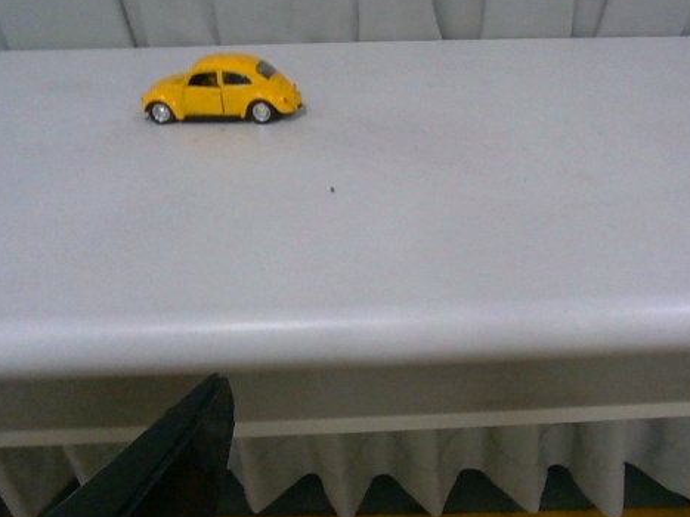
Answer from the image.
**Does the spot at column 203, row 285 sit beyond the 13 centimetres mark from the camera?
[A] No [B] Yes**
B

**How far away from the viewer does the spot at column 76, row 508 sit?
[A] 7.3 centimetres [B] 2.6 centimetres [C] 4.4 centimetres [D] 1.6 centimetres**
A

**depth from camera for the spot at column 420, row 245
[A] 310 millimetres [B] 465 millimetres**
A

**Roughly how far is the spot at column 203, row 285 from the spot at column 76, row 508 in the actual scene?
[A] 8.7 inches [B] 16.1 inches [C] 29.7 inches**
A

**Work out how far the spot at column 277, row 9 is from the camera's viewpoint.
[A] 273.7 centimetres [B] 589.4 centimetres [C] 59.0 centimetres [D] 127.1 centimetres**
C

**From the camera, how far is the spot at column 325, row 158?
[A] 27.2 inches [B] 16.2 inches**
B

